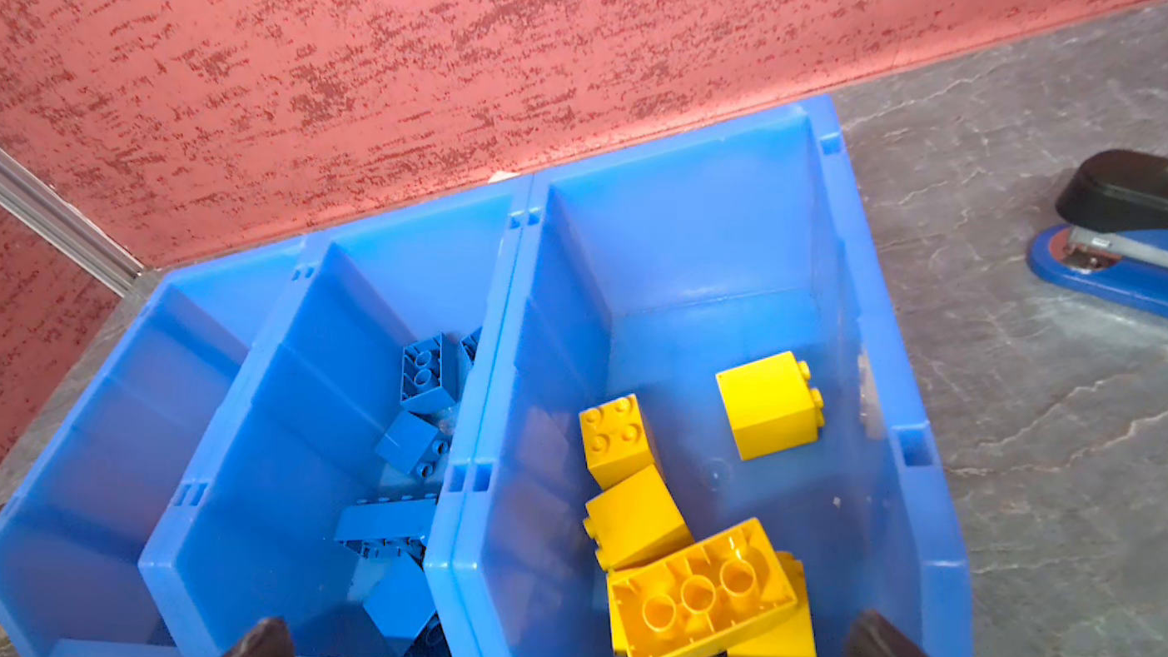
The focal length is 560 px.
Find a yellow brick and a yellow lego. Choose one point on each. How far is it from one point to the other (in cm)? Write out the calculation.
Yellow brick: at (617, 448), depth ≈ 27.8 cm
Yellow lego: at (772, 403), depth ≈ 26.9 cm
Difference in the image plane ≈ 7.7 cm
Depth difference = 27.8 - 26.9 = 0.9 cm
Total distance = √(difference in the image plane² + depth difference²) = √(7.7² + 0.9²) = 7.8 cm
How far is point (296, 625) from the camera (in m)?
0.299
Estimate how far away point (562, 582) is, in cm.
25.0
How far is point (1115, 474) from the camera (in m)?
0.232
